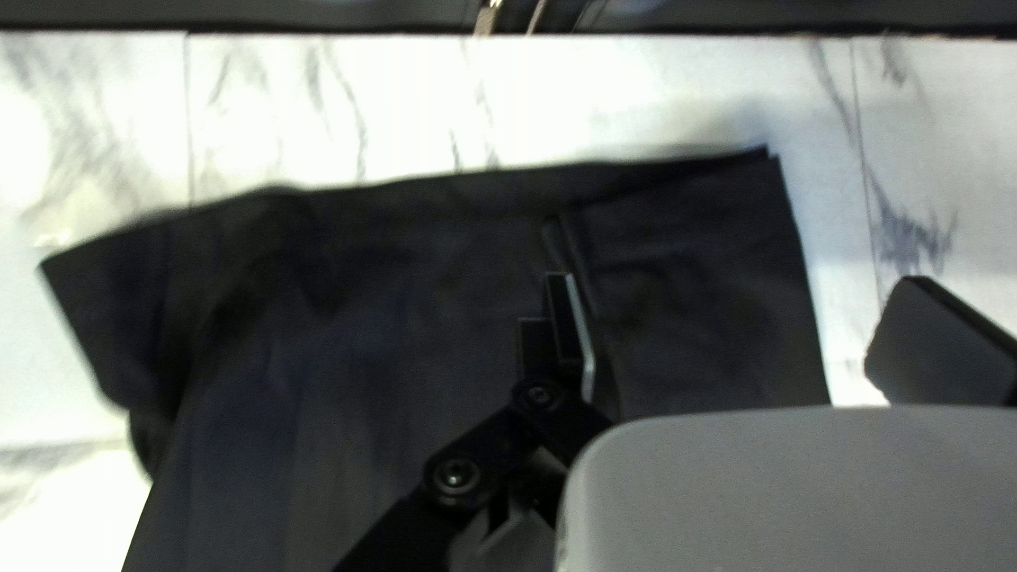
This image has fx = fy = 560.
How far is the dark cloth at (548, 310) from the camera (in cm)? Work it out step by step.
Actual size ≈ 28.5 cm
Opposite edges: (132, 424), (798, 243)
Apparent size = sqrt((798 - 132)^2 + (424 - 243)^2) = 690 px
Depth = focal length * actual size / apparent size = 560 * 28.5 / 690 = 23.1 cm
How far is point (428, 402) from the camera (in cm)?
21.9
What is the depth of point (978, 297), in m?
0.277
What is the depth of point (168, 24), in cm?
22.3
